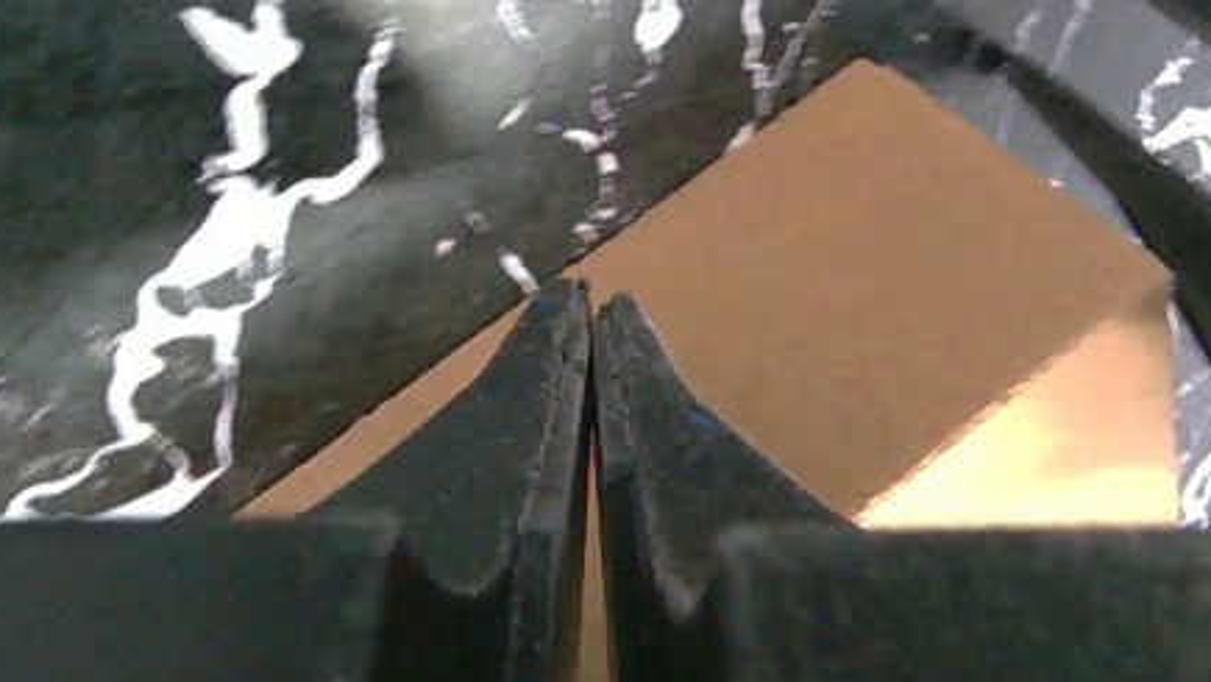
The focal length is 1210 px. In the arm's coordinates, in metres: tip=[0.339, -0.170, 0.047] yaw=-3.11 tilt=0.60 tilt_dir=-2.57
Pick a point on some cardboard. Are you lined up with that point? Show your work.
Cardboard: pixel (911, 315)
Where the gripper would land if it went straight down: (487, 195)
Error right in the picture ≈ 0.040 m
Error up in the picture ≈ -0.007 m
Picture right, in the arm's axes = (cos(yaw), sin(yaw)) = (cos(-3.11), sin(-3.11)) = (-1.000, -0.032)
Picture up, in the arm's axes = (-sin(yaw), cos(yaw)) = (0.032, -1.000)
Move = error right · picture right + error up · picture up = 0.040 · (-1.000, -0.032) + (-0.007) · (0.032, -1.000) = (-0.040, 0.006) m
Target = tip + move = (0.339, -0.170) + (-0.040, 0.006) = (0.299, -0.164) m
Distance to move = √((-0.040)² + 0.006²) = 0.040 m
Lined up (within 0.02 m)? 0.040 ≥ 0.02, so no
